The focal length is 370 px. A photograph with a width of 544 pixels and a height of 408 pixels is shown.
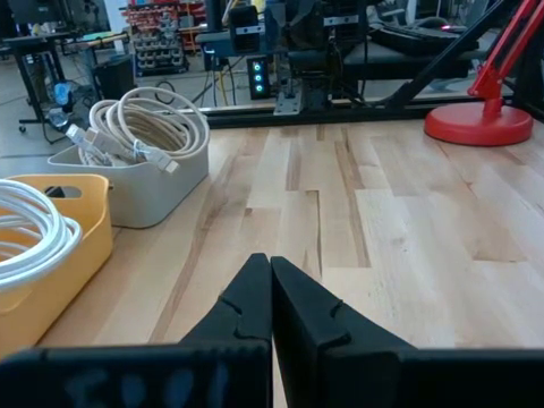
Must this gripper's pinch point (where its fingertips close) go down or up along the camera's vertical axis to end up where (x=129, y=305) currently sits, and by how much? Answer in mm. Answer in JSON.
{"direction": "down", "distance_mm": 61}

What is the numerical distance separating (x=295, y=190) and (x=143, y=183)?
0.169 meters

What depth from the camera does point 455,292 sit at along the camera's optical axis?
0.906 feet

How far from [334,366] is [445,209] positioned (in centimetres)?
34.2

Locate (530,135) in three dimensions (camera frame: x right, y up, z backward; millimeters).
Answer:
(364, 97, -549)

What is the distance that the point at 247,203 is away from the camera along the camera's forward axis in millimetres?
393

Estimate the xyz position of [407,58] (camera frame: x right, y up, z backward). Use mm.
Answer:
(359, 389, -1014)

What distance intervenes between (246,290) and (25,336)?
0.847ft

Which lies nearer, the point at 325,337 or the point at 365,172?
the point at 325,337

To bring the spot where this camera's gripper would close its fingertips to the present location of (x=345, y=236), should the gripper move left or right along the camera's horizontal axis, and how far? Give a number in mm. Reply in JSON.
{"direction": "right", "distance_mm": 65}

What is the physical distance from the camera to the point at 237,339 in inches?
2.37

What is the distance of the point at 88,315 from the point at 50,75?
3656 mm

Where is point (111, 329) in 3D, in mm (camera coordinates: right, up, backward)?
(-121, -94, -265)

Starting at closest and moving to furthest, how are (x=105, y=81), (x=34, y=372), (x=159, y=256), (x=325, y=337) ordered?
(x=34, y=372), (x=325, y=337), (x=159, y=256), (x=105, y=81)

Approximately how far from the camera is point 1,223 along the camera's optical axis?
1.033 ft

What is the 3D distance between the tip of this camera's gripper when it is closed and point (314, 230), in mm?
241

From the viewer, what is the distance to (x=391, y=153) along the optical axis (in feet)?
1.624

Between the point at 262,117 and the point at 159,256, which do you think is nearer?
the point at 159,256

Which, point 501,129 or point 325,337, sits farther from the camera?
point 501,129

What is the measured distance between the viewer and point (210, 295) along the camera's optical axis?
0.288m

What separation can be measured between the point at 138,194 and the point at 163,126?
4.87 inches

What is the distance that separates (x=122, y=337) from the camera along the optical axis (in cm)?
25.9

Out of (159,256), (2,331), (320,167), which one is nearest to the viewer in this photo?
(2,331)

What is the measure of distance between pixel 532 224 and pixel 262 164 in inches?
11.14

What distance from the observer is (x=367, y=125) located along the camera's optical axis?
616mm

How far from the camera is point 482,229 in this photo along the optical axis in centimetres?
33.2

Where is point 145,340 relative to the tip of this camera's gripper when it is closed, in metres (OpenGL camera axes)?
(-0.091, -0.078, -0.145)
